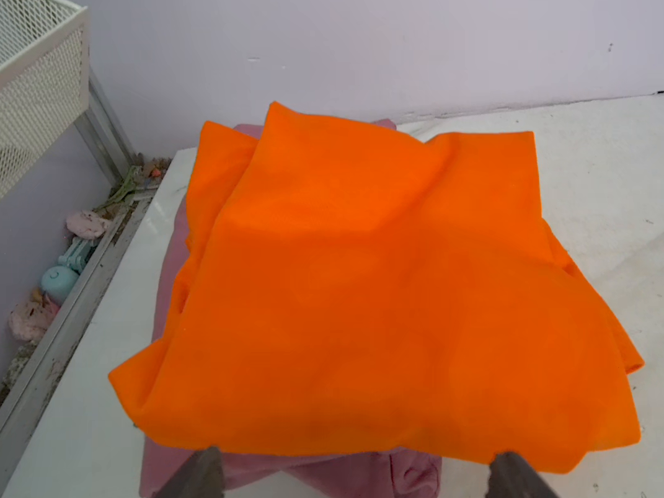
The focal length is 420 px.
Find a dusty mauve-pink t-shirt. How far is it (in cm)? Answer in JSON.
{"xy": [355, 484], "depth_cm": 21.4}
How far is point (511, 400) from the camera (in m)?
0.175
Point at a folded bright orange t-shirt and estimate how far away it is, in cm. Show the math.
Pixel: (374, 291)
Edge pixels: (371, 450), (392, 131)
Apparent size = √((392 - 371)² + (450 - 131)²) = 320 px
Real size ≈ 16.5 cm
Depth = focal length · real size / apparent size = 420 · 16.5 / 320 = 21.7 cm
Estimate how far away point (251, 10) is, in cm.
39.8
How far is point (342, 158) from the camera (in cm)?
23.4
